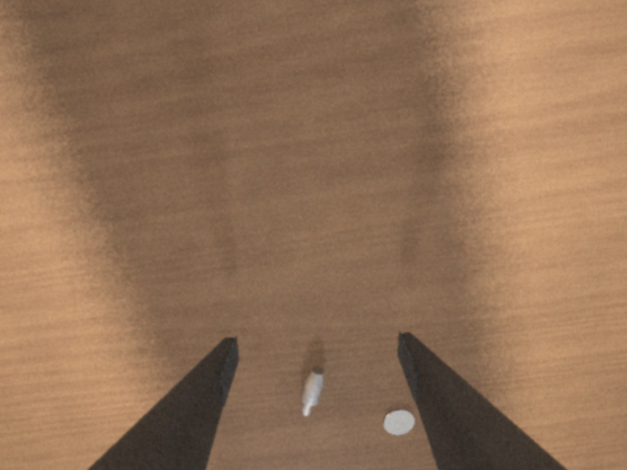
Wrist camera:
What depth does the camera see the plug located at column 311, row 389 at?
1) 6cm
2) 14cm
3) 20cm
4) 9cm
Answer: 3
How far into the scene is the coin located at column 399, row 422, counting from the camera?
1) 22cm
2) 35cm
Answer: 1
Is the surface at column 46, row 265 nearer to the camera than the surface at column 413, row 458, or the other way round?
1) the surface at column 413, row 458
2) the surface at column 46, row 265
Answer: 2
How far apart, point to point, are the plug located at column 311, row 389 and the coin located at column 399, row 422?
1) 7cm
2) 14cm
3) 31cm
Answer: 1
